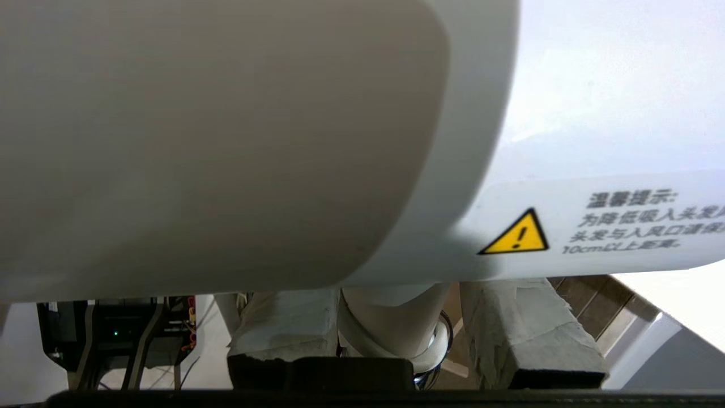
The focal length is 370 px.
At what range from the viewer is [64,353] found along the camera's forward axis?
77.0 cm

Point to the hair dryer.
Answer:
(255,141)

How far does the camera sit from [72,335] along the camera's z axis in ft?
2.541
